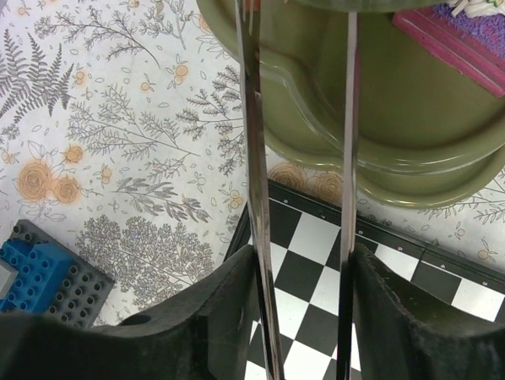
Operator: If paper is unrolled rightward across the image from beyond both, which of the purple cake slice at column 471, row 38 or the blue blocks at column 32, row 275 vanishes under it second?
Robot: the purple cake slice
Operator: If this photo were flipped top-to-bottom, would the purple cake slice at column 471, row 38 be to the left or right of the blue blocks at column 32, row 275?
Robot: right
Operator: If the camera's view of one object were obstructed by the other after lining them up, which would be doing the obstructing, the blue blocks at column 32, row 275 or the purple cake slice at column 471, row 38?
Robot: the purple cake slice
